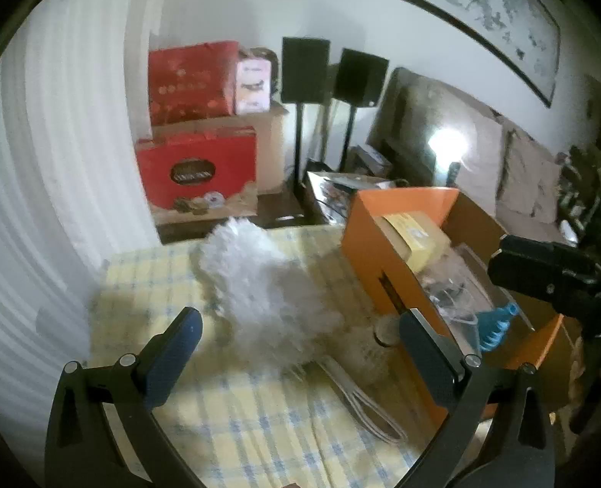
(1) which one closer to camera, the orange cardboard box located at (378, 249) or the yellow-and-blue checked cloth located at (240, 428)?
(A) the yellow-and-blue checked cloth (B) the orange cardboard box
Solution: (A)
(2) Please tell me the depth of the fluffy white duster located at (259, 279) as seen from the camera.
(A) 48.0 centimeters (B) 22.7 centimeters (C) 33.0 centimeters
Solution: (B)
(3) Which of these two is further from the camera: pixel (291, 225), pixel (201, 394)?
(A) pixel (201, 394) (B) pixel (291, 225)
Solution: (B)
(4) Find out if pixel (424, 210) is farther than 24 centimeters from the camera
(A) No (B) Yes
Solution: (B)
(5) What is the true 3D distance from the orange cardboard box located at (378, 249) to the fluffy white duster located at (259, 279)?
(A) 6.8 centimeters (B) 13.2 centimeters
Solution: (B)
